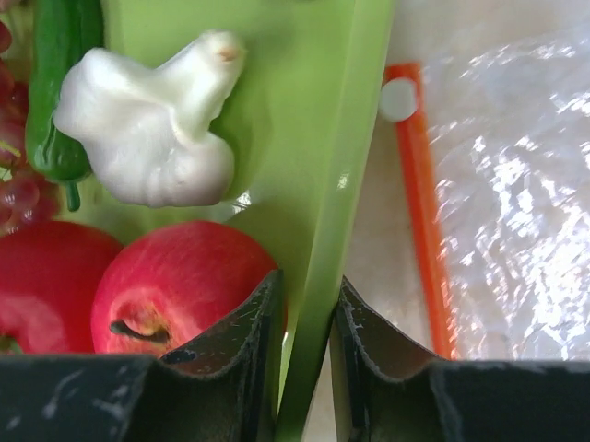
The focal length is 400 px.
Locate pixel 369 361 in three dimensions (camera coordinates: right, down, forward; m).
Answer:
(0.013, 0.025, 0.071)

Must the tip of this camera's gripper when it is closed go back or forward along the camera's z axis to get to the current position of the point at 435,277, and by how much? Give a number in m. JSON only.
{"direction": "forward", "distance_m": 0.022}

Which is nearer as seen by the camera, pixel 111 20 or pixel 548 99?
pixel 548 99

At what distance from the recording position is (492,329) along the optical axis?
0.549 ft

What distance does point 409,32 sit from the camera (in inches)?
6.41

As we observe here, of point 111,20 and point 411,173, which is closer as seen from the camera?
point 411,173

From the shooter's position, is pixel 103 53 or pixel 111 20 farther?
pixel 111 20

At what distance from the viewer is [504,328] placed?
165mm

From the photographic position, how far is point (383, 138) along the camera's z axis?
0.17 meters

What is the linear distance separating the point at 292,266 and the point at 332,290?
0.06 metres

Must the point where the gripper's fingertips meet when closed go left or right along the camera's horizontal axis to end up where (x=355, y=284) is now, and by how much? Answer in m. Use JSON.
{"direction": "right", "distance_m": 0.024}

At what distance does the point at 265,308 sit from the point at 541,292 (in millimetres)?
122

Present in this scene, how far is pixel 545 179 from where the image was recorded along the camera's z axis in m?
0.15

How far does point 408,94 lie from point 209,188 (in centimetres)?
9.3

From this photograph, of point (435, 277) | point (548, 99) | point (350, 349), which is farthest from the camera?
point (435, 277)

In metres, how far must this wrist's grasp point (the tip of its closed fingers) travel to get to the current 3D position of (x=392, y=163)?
0.07

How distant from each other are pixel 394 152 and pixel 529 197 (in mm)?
58

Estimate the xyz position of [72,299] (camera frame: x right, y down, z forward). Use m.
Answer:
(-0.089, 0.032, 0.164)

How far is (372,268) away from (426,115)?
7.2cm

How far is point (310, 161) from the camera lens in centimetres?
16.3

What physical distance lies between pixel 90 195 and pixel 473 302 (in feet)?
0.63

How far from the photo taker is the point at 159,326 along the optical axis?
5.48 inches

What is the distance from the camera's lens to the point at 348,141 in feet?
0.36

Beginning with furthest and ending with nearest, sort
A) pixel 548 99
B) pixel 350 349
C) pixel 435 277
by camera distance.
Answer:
pixel 435 277 > pixel 548 99 > pixel 350 349

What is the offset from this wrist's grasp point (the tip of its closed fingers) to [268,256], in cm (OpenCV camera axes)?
(-1.5, -0.7, 1.3)

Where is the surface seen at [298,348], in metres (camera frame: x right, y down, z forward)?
(0.001, 0.037, 0.115)

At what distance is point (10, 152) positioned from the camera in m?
0.21
